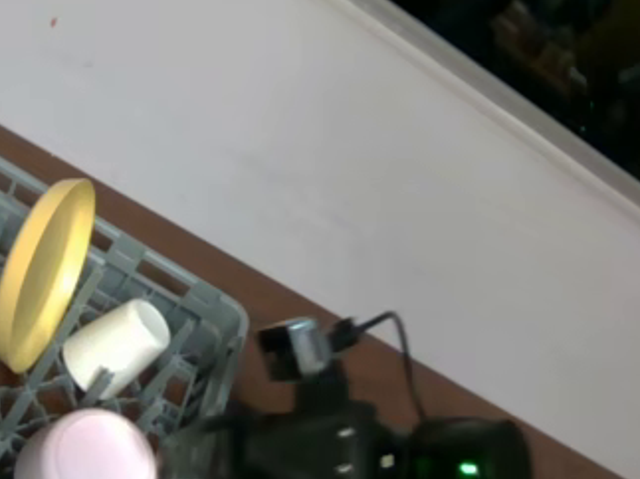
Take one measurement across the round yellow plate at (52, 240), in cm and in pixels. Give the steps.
True size ≈ 16.5 cm
Edge pixels: (6, 360), (79, 178)
Size in pixels = √((79 - 6)² + (360 - 178)²) = 196 px
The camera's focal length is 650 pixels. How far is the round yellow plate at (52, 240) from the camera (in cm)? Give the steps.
Depth = focal length · true size / size in pixels = 650 · 16.5 / 196 = 54.7 cm
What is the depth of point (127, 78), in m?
0.758
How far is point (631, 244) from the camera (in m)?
0.786
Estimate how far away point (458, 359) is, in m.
0.967
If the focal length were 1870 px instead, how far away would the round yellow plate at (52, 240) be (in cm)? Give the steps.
Depth = focal length · true size / size in pixels = 1870 · 16.5 / 196 = 157.4 cm
